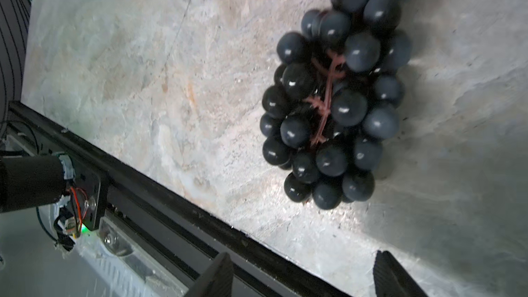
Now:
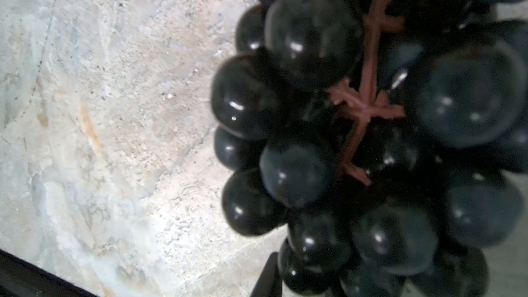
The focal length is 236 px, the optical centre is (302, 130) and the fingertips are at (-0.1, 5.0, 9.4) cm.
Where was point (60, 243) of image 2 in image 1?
[162, 162]
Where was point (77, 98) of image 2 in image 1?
[187, 77]
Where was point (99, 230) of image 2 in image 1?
[187, 156]
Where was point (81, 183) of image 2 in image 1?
[181, 126]
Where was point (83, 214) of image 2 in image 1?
[179, 145]
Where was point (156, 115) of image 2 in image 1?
[230, 91]
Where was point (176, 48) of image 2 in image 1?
[246, 54]
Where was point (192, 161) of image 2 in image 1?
[246, 118]
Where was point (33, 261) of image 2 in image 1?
[145, 172]
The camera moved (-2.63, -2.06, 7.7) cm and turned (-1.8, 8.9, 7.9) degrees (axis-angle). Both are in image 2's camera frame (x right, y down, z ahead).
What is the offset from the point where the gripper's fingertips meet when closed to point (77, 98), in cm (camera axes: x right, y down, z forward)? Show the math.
Same point in image 1: (187, 77)
Lens distortion: small
Corrected for the turn = (187, 77) rotated by (1.8, -8.9, -7.9) degrees = (129, 84)
Shift in x = 129 - 77 = 52 px
Pixels from centre = 129 - 302 = -173 px
Depth = (focal length · move right - pixels from centre · move ahead) / shift = (236 · (-2.63) - (-173) · 7.7) / 52 = (-620.68 - (-1332.1)) / 52 = 711.42 / 52 = 13.7 cm
Right of the camera = (x - centre x) · depth / focal length = (77 - 302) · 13.7 / 236 = -13.1 cm
Down from the camera = (y - centre y) · depth / focal length = (98 - 130) · 13.7 / 236 = -1.9 cm
Offset = (right, down, depth) - fingertips = (-13.1, -1.9, 13.7) - (-0.1, 5.0, 9.4) = (-13.0, -6.9, 4.3) cm
Between the fingers? no
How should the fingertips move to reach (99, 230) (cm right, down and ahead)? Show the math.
Same point in image 1: (187, 156)
Lens distortion: small
Corrected for the turn = (187, 156) rotated by (1.8, -8.9, -7.9) degrees = (143, 170)
Shift in y = 170 - 230 = -60 px
Pixels from centre = 170 - 130 = 40 px
Depth = (focal length · move down - pixels from centre · move ahead) / shift = (236 · (-2.06) - 40 · 7.7) / (-60) = (-486.16 - 308) / (-60) = -794.16 / (-60) = 13.2 cm
Right of the camera ≈ -11.4 cm
Down from the camera ≈ 5.3 cm
Offset = (right, down, depth) - fingertips = (-11.4, 5.3, 13.2) - (-0.1, 5.0, 9.4) = (-11.3, 0.3, 3.8) cm
Between the fingers? no
